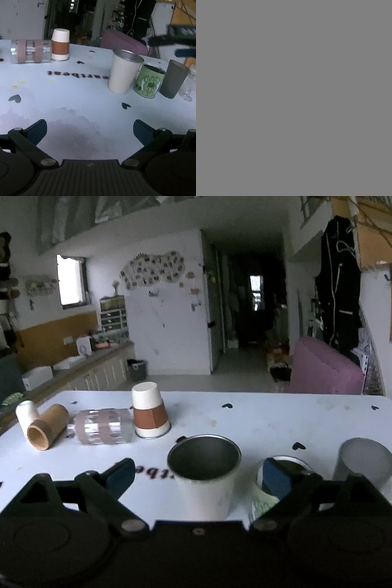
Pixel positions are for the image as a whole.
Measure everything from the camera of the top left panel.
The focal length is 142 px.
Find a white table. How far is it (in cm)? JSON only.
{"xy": [52, 98], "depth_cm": 29.6}
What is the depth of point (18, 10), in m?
2.18
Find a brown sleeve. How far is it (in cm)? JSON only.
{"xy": [60, 47], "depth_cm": 44.8}
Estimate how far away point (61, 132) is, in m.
0.22
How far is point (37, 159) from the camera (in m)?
0.06
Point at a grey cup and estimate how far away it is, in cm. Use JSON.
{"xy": [173, 81], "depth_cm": 37.3}
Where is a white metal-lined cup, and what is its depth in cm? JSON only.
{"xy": [123, 73], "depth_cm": 32.3}
